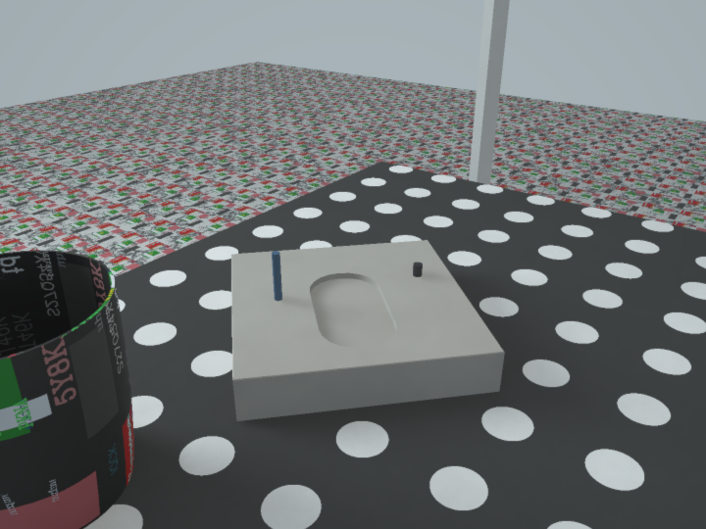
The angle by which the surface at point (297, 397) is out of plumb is 0°.
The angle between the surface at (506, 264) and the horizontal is 0°.
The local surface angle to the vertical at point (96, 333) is 0°.
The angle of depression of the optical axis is 27°.
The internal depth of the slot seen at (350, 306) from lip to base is 0.4 cm.
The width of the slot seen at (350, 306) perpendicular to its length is 4.8 cm.
